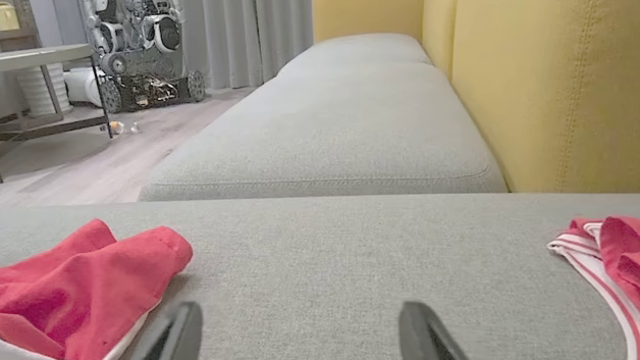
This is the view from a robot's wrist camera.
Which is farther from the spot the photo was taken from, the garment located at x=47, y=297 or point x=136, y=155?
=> point x=136, y=155
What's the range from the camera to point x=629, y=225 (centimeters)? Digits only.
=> 32.0
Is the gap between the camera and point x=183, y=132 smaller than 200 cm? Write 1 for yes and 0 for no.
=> 0
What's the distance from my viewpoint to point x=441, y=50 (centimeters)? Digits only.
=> 181.3
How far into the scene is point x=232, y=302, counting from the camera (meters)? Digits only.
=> 0.329
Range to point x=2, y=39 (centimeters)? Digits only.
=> 286.2
